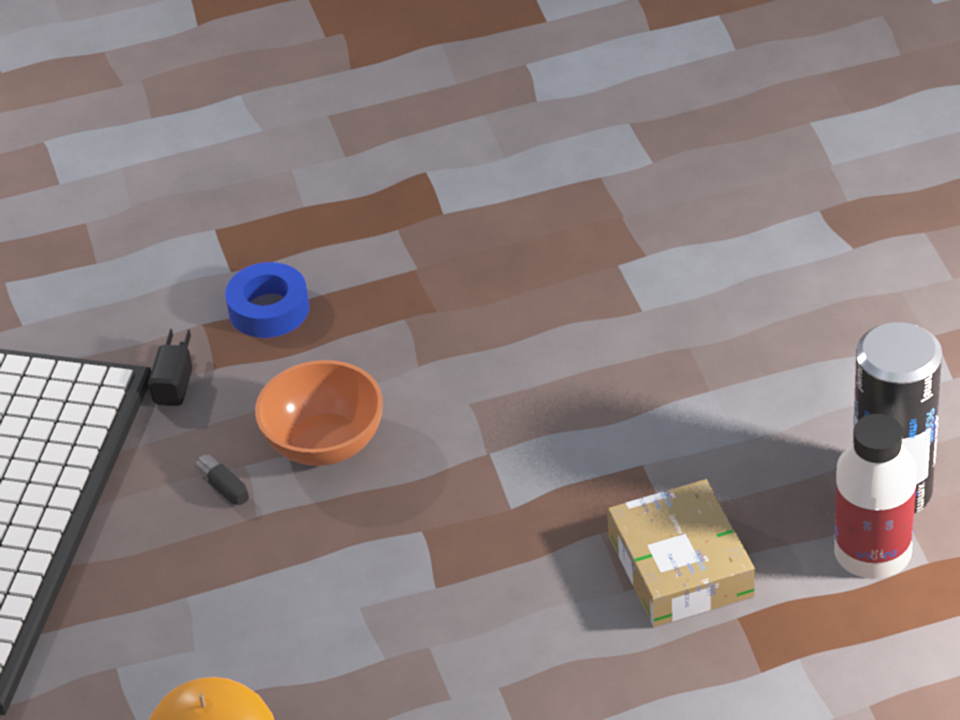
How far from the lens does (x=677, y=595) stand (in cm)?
179.9

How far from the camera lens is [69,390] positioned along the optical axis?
1977 mm

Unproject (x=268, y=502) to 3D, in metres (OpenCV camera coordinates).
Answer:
(-0.141, 0.095, 1.912)

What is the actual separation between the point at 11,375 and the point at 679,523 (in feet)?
1.595

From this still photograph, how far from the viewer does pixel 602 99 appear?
7.162 feet

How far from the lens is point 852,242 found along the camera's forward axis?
6.734ft

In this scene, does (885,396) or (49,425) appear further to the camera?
(49,425)

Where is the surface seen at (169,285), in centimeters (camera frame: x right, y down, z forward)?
(-22.4, -5.4, 206.8)

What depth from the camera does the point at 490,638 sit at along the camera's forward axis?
71.51 inches

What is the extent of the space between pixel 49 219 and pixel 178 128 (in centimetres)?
13.2

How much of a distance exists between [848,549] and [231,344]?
1.552 ft

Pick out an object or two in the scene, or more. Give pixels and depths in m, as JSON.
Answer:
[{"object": "charger", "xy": [171, 372], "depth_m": 1.966}]

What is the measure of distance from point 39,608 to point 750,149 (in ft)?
2.119

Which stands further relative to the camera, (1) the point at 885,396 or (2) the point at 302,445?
(2) the point at 302,445

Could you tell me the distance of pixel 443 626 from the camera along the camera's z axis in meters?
1.826

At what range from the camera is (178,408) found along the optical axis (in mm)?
1979

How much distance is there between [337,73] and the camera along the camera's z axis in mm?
2226
